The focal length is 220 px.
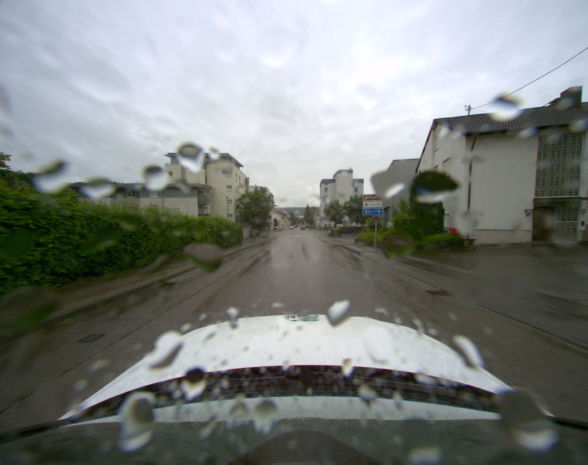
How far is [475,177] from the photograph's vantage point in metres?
13.7

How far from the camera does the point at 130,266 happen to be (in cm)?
813

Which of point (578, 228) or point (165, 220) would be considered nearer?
point (165, 220)

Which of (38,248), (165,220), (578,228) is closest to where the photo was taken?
(38,248)

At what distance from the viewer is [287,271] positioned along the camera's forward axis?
8239mm

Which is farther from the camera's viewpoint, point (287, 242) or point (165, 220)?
point (287, 242)

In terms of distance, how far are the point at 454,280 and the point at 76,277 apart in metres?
10.8

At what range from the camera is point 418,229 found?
13999mm

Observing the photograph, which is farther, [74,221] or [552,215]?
[552,215]

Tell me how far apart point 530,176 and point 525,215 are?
7.30ft

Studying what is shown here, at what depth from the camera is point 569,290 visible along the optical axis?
4.85 m

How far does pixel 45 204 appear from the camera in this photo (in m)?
5.33

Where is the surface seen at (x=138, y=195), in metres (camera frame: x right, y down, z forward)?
(-26.12, -5.74, 36.11)

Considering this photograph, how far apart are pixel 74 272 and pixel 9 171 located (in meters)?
38.7

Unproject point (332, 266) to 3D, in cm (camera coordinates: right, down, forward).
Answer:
(147, 147, 925)

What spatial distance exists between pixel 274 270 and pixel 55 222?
20.3 feet

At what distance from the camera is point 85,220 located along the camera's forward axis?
6276mm

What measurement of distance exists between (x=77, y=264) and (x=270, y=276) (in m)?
5.27

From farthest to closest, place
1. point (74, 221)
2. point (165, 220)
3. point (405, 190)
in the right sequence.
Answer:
point (405, 190), point (165, 220), point (74, 221)

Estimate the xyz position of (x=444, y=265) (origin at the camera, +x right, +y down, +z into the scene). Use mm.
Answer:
(5706, 1329, 8563)

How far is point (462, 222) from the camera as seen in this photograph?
1419 centimetres

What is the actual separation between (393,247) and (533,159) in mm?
9267

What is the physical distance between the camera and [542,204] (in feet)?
42.6
